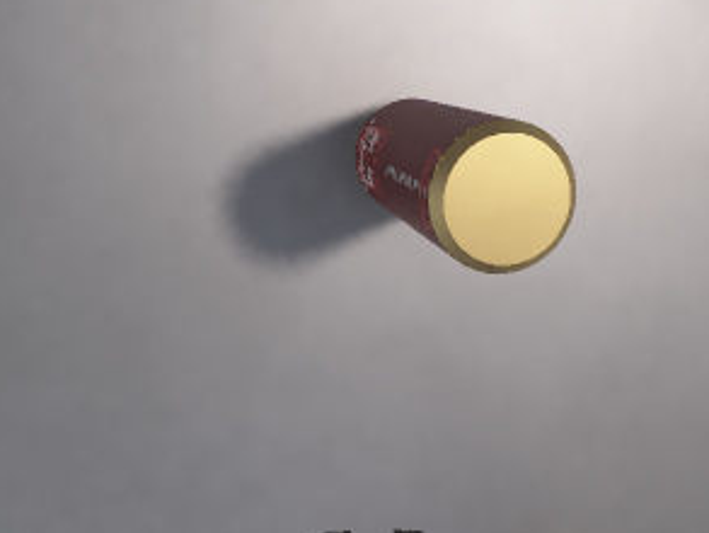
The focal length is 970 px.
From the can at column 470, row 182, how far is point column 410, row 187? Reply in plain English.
As the crow flies, the can at column 470, row 182 to point column 410, row 187 is 3.2 centimeters.

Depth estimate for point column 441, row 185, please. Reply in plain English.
Point column 441, row 185 lies at roughly 32.1 centimeters from the camera.

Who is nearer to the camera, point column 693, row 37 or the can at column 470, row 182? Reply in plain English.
Of point column 693, row 37 and the can at column 470, row 182, the one in front from the camera's view is the can at column 470, row 182.

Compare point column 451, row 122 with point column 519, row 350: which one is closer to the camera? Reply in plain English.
Of point column 451, row 122 and point column 519, row 350, the lower depth value goes to point column 451, row 122.

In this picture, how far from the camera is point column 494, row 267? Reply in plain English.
Point column 494, row 267 appears at a camera distance of 33.1 centimeters.

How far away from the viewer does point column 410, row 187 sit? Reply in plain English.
In camera coordinates, point column 410, row 187 has a depth of 34.7 centimeters.

